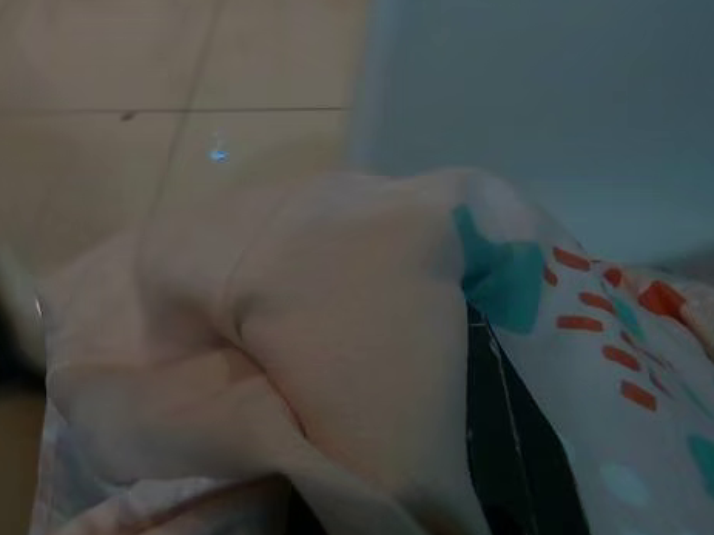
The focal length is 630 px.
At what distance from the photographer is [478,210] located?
4.24 inches

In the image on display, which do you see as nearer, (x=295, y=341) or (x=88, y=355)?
(x=295, y=341)

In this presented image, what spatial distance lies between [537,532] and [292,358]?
33mm

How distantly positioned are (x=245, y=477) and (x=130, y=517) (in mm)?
20

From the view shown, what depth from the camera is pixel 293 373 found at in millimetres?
74

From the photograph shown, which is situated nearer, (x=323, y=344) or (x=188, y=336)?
(x=323, y=344)

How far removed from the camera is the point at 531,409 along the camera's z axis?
0.069 metres

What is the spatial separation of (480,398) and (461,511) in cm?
1.2

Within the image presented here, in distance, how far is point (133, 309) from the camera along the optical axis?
12.2 centimetres

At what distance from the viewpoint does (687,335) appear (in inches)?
5.49

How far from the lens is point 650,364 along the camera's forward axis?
0.350ft

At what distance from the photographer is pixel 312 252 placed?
94 mm

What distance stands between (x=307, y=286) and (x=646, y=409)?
0.180ft

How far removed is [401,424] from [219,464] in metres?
0.022

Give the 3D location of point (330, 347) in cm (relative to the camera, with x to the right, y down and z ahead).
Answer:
(-0.3, 0.9, 7.4)

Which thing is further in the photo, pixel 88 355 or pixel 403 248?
pixel 88 355

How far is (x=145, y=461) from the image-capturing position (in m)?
0.085

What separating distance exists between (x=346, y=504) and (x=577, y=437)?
41 millimetres

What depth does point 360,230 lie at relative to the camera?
96 millimetres

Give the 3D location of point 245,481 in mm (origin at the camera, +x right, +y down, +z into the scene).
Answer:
(-12, 24, 71)

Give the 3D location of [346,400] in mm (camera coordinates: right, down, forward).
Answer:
(-1, 14, 69)
